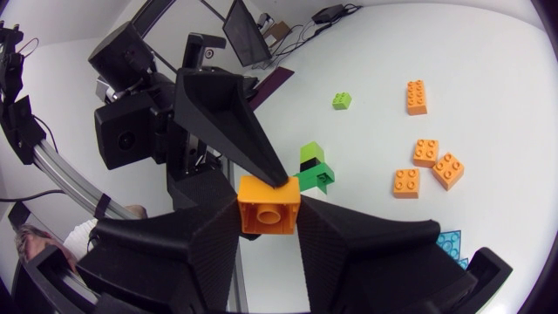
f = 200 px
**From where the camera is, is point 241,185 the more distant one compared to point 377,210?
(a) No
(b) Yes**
a

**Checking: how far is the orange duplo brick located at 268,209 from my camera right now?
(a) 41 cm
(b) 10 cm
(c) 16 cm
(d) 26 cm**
b

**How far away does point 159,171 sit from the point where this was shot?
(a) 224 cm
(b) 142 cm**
b

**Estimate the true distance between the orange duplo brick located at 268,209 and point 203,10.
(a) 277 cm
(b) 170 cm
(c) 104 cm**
a

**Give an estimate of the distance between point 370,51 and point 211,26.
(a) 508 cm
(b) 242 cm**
b

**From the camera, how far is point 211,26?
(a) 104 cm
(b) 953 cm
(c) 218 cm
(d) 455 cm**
c

